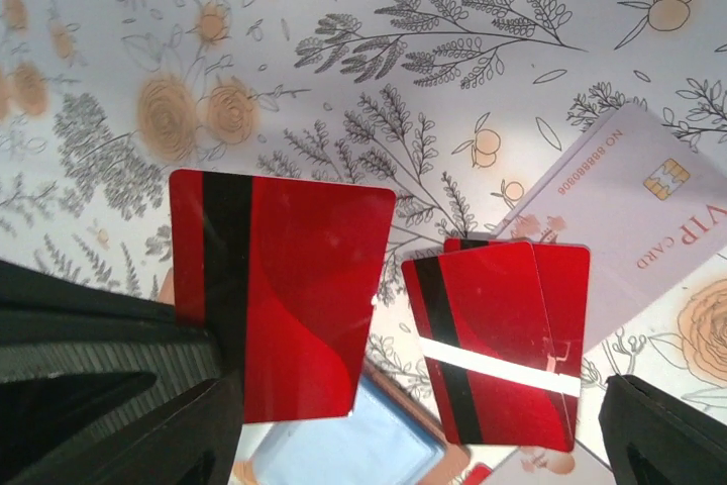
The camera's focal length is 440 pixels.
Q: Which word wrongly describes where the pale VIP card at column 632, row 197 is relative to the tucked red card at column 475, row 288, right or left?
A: left
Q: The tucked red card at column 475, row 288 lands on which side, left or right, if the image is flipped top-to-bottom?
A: right
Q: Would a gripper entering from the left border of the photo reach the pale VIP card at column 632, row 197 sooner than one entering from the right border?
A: no
